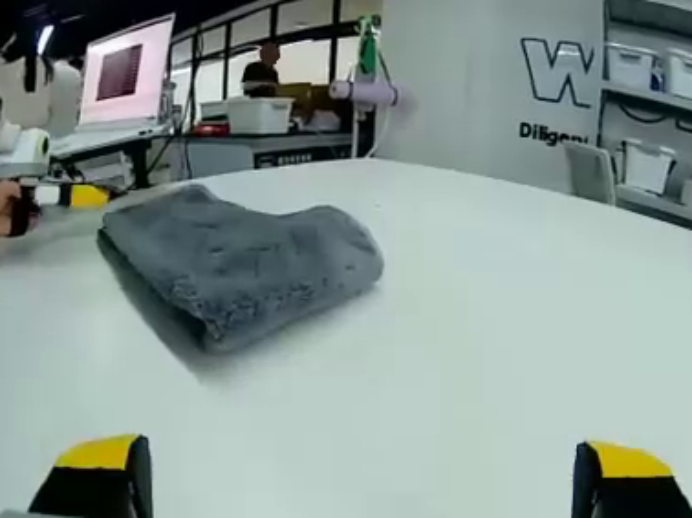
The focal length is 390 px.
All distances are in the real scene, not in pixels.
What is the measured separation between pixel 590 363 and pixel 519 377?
0.223 feet

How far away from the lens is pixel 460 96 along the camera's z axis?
2.496m

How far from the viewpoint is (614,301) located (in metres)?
0.337

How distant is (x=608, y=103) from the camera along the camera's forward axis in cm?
193.6

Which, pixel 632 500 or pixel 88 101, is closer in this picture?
pixel 632 500

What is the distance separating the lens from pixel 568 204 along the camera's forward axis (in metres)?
0.816

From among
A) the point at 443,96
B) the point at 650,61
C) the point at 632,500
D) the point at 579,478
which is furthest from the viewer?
the point at 443,96

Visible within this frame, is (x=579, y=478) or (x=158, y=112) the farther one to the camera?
(x=158, y=112)

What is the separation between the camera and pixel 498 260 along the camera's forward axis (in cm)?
43.5

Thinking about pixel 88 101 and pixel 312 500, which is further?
pixel 88 101

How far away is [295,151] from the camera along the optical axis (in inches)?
100.43

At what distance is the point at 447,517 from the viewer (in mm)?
138

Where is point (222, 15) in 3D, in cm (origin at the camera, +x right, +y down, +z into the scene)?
(-183.6, -353.1, 460.4)

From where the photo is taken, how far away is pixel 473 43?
7.564 ft

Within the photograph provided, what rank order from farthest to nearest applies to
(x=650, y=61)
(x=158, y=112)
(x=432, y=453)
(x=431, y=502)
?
(x=650, y=61), (x=158, y=112), (x=432, y=453), (x=431, y=502)

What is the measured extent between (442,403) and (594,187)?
141.5 centimetres

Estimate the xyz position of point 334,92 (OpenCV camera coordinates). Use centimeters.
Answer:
(-8.2, -104.3, 226.3)

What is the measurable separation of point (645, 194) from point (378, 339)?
2.001 metres

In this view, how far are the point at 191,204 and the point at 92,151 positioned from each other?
0.936 ft

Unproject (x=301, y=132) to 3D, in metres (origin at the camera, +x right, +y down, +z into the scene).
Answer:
(-0.310, -0.857, 2.518)

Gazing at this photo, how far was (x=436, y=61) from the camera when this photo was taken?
2.498 metres

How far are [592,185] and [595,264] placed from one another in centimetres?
107.4

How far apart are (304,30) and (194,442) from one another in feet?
15.041
